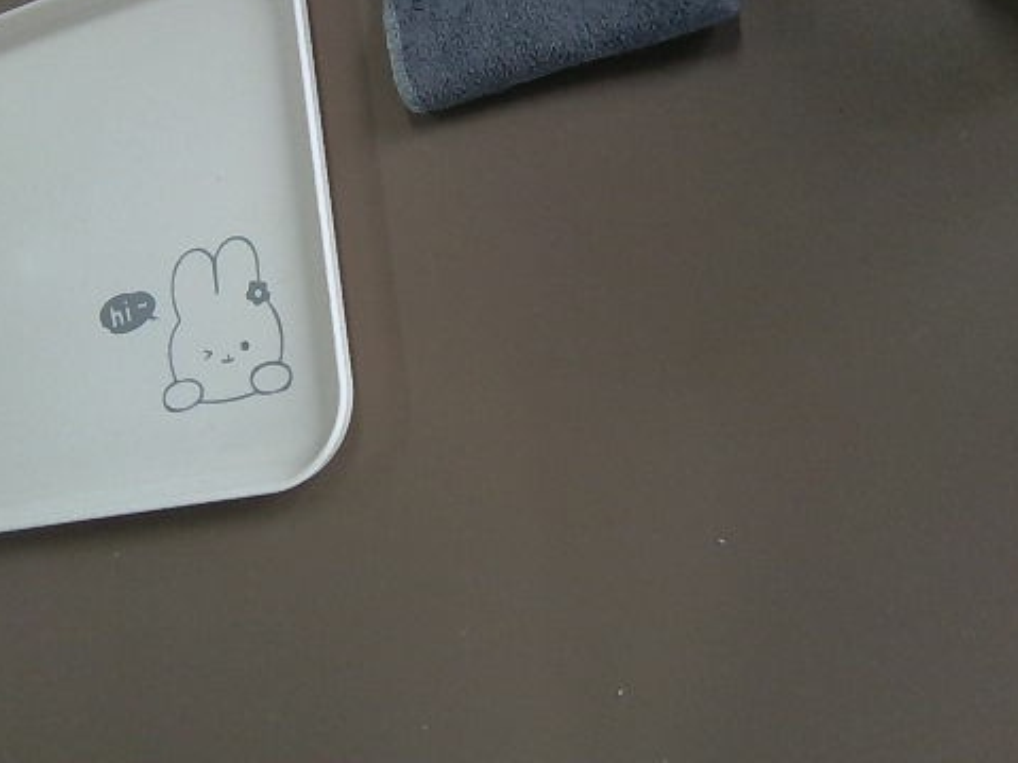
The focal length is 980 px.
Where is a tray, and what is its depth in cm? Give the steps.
Location: (81, 307)
Edges: (28, 4), (91, 514)
Size in the image = √((91 - 28)² + (514 - 4)²) = 514 px
Actual size ≈ 22.3 cm
Depth = focal length · actual size / size in the image = 980 · 22.3 / 514 = 42.5 cm
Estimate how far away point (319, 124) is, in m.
0.374
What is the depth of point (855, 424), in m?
0.296
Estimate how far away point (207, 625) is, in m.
0.372
